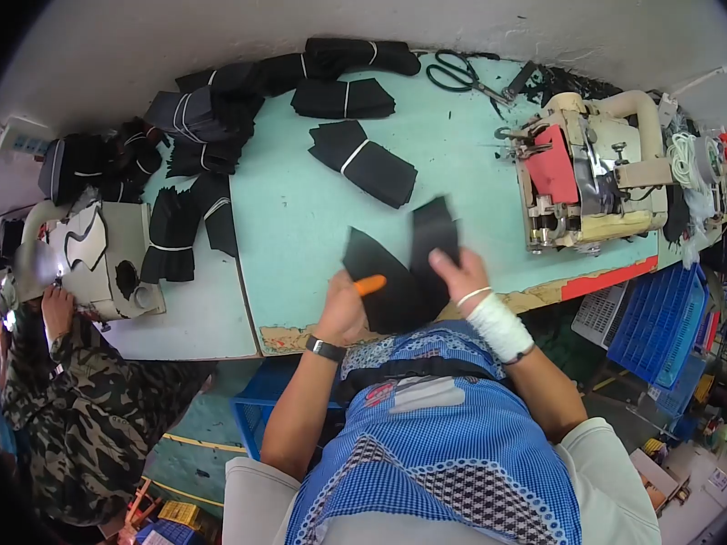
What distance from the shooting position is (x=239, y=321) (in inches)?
19.26

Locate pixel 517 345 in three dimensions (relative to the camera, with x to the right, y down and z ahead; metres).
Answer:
(0.196, 0.095, 0.310)

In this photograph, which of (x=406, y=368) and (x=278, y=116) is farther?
(x=278, y=116)

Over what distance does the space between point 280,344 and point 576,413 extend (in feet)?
1.601

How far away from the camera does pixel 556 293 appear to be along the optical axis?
477mm

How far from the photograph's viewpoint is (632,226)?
0.318m

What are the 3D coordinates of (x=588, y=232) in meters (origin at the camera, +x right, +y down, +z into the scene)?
(0.344, -0.060, 0.321)

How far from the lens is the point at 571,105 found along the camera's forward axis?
28.9cm

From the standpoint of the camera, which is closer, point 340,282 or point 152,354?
point 340,282

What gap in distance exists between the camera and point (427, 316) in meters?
0.431

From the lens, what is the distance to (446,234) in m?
0.374

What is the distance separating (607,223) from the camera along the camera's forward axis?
0.316 metres

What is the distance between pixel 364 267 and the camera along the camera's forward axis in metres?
0.402

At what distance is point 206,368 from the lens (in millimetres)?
766

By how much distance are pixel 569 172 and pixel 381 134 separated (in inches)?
12.33

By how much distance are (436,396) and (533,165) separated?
420 millimetres

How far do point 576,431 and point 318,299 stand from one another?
1.415 ft

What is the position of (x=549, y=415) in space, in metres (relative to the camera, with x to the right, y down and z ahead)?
(0.238, 0.190, 0.268)

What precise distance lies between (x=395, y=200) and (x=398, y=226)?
0.187ft

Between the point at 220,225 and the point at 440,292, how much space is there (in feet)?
1.268

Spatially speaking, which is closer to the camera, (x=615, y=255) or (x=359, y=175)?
(x=359, y=175)
